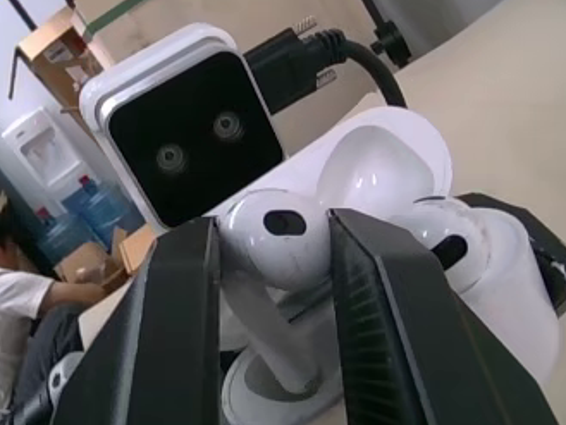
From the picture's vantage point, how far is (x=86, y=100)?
0.187 metres

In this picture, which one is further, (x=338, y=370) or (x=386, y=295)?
(x=338, y=370)

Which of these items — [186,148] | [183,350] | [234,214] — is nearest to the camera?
[183,350]

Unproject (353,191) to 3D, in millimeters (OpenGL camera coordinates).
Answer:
(16, 5, -159)

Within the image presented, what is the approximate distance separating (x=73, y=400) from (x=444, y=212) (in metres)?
0.074

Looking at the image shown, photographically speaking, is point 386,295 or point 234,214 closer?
point 386,295

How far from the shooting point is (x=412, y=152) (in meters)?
0.149

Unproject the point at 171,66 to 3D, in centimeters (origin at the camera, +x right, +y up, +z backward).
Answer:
(-3.1, 4.0, -18.3)

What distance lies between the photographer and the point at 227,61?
18.7 cm

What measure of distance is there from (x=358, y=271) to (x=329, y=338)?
0.94 inches

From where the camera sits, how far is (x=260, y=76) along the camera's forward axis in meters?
0.200

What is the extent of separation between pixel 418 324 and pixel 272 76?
5.66 inches

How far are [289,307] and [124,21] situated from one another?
1.090m

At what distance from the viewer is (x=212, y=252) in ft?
0.278

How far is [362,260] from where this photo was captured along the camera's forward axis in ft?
0.268

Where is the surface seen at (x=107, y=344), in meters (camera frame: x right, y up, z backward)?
(-0.018, -0.014, -0.069)

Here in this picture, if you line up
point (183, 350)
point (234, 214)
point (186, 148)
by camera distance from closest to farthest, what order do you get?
point (183, 350)
point (234, 214)
point (186, 148)

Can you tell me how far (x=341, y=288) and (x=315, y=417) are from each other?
0.96 inches

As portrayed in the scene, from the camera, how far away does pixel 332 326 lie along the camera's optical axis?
0.341ft

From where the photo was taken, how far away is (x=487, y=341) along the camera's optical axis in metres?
0.068

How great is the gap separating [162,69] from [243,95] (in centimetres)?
2.4

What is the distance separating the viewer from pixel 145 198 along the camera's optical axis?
0.624ft

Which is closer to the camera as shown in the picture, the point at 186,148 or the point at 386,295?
the point at 386,295
